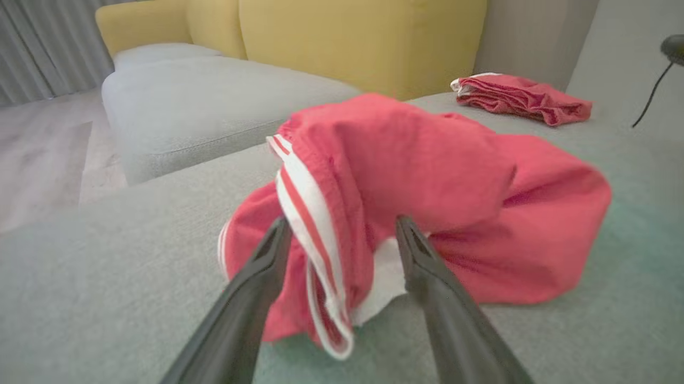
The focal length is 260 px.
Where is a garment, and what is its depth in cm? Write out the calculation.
Position in the image: (504, 94)
Endpoints: (452, 82), (590, 114)
Span in pixels = √((590 − 452)² + (114 − 82)²) = 142 px
Actual span ≈ 20.1 cm
Distance = focal length × actual span / span in pixels = 260 × 20.1 / 142 = 36.8 cm
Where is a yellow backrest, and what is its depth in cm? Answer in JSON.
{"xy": [212, 14], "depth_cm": 151.8}
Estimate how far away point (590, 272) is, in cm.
15.6
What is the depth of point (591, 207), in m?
0.144
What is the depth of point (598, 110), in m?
0.775
